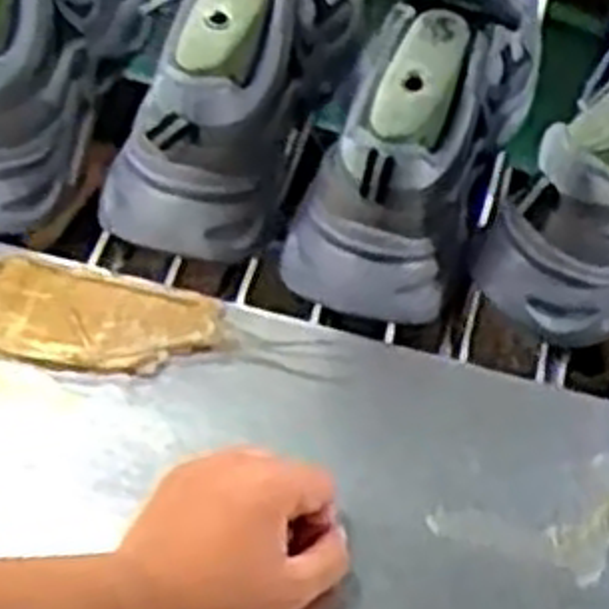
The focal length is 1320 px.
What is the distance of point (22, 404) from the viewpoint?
710mm

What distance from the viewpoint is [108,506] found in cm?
67.7

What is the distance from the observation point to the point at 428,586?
26.11 inches

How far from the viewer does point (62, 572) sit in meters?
0.579

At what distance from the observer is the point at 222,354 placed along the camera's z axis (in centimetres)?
73.6

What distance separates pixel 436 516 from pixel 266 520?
0.109m

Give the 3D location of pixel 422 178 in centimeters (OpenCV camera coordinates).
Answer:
(6.5, -6.9, 72.2)

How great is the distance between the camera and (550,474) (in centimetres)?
70.7

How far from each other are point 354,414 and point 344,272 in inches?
3.76

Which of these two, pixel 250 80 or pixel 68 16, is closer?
pixel 250 80

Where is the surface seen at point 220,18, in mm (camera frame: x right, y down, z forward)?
(-46, -159, 735)

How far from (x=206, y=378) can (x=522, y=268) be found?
0.196m

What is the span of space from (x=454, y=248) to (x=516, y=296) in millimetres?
47

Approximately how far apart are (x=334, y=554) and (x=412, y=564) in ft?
0.161

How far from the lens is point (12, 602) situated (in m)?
0.545

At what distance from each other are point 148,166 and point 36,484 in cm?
19.5

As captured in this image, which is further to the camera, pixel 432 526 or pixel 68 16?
pixel 68 16

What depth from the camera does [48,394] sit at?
28.09 inches

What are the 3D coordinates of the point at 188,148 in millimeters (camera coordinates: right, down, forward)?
(-65, -87, 743)

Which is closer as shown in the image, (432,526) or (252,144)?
(432,526)

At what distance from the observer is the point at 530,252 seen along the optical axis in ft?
2.486
